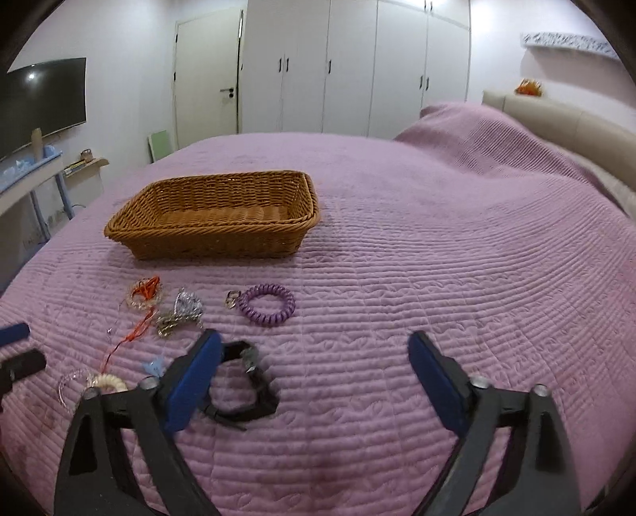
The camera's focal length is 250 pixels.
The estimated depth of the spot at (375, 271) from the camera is 29.4cm.
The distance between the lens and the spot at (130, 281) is 24.5cm.
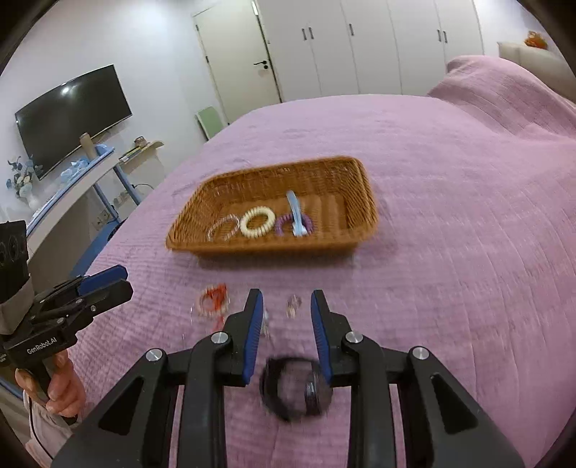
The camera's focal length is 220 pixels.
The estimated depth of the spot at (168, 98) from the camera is 169.3cm.
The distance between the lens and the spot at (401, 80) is 141.1cm.
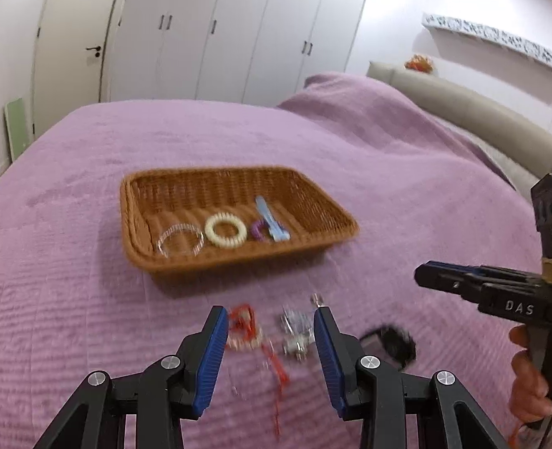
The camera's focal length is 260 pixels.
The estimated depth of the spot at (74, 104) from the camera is 175.3cm.
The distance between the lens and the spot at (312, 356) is 22.7cm.
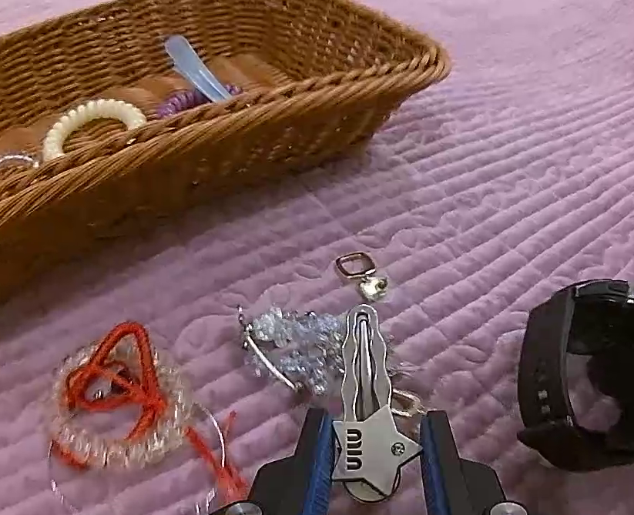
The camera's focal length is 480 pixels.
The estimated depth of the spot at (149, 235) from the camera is 19.9cm.
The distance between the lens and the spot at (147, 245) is 19.5cm.
